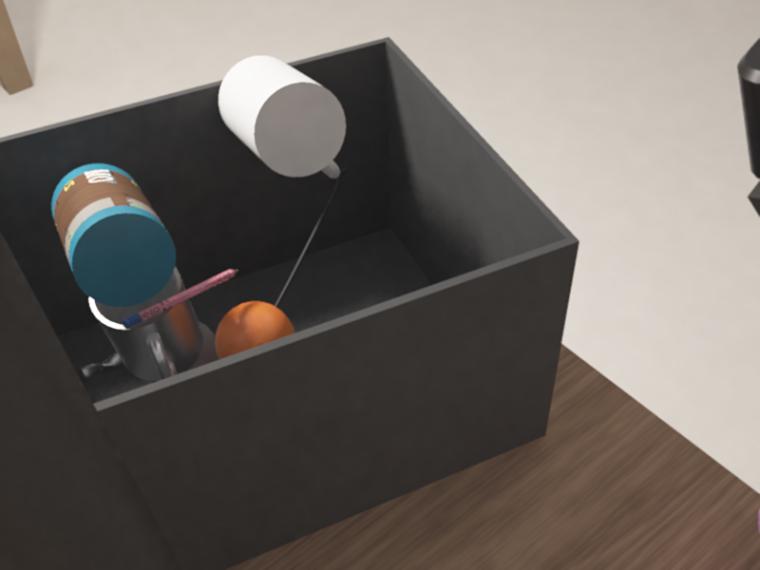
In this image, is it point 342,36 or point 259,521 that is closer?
point 259,521

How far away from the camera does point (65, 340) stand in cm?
82.6

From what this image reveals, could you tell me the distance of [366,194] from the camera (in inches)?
34.62

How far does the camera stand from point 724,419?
1513 mm

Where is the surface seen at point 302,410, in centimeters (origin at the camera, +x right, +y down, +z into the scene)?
(-5.1, 8.2, 57.4)

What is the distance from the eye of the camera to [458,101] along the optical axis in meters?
2.23

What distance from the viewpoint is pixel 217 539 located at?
629mm

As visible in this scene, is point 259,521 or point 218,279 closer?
point 259,521

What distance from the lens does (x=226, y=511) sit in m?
0.61

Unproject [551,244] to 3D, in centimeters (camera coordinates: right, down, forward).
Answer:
(11.3, -2.7, 58.0)

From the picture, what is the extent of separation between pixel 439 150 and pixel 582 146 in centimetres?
142.1

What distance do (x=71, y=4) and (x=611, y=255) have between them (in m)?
1.82

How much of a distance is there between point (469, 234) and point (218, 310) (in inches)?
10.47

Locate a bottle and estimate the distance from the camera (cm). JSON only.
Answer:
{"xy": [112, 236], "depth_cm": 57.9}

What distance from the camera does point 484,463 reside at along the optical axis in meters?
0.72

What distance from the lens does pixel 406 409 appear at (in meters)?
0.62

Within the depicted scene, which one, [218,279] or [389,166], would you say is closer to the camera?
[218,279]

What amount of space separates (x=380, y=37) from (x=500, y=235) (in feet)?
6.24
